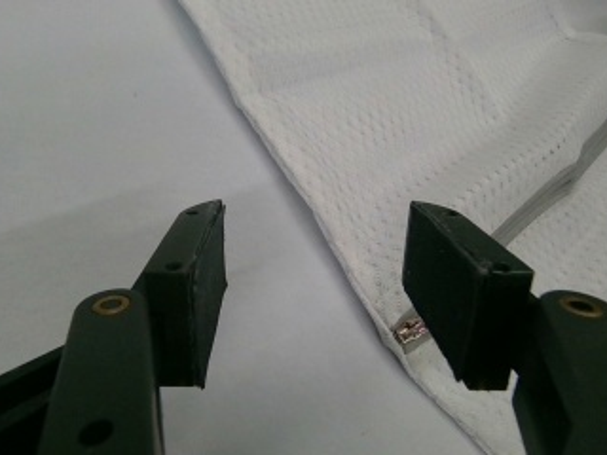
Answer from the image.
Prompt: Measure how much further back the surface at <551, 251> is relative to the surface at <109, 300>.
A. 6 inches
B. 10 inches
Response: A. 6 inches

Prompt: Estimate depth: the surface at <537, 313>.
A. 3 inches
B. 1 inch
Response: A. 3 inches

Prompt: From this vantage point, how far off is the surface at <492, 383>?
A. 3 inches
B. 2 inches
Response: A. 3 inches

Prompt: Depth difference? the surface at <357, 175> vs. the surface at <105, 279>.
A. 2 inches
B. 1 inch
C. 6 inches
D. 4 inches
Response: A. 2 inches

